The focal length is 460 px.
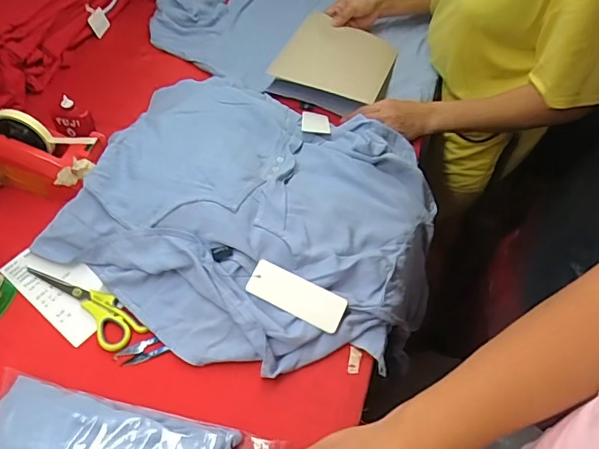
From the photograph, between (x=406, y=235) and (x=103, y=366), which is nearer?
(x=103, y=366)

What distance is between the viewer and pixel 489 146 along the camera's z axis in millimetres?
944

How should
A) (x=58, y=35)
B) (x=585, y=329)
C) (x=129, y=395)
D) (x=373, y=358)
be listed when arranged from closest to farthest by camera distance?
(x=585, y=329)
(x=129, y=395)
(x=373, y=358)
(x=58, y=35)

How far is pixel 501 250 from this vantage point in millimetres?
1304

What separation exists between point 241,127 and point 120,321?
1.093 feet

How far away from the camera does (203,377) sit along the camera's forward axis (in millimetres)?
527

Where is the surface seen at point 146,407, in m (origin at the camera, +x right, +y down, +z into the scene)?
(-0.171, 0.204, 0.496)

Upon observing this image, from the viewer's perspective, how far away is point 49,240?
594 mm

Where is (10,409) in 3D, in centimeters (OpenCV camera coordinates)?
(-30.2, 19.3, 45.3)

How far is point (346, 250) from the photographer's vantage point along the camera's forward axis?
24.14 inches

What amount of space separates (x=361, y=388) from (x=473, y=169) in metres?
0.61

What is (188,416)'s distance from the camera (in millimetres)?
496

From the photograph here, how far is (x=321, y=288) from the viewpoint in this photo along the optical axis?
57.5 centimetres

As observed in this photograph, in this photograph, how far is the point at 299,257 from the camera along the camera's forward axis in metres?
0.59

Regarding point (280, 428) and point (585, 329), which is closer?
point (585, 329)

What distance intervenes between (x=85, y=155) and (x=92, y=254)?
0.14 meters

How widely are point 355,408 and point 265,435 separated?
0.362ft

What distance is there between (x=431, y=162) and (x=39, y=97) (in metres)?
0.80

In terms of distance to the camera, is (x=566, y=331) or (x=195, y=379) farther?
(x=195, y=379)

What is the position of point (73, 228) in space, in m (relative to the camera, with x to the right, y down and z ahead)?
(-0.304, 0.006, 0.591)

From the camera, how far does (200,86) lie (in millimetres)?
730

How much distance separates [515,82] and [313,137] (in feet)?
1.31

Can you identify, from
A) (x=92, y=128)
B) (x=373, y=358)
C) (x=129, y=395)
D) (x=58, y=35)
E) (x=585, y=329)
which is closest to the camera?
(x=585, y=329)
